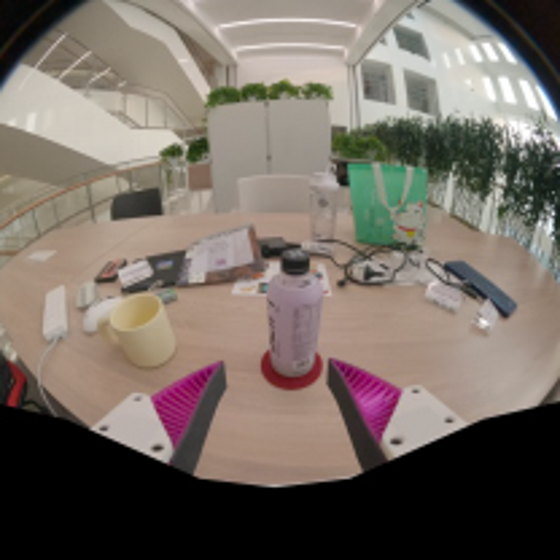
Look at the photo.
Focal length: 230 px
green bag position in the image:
column 389, row 200
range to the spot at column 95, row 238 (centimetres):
90.3
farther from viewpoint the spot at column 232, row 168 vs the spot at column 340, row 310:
spot at column 232, row 168
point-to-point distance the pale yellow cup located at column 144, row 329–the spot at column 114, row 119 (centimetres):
454.7
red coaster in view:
1.
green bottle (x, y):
Not visible.
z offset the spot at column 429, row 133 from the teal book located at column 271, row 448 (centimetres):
Not found.
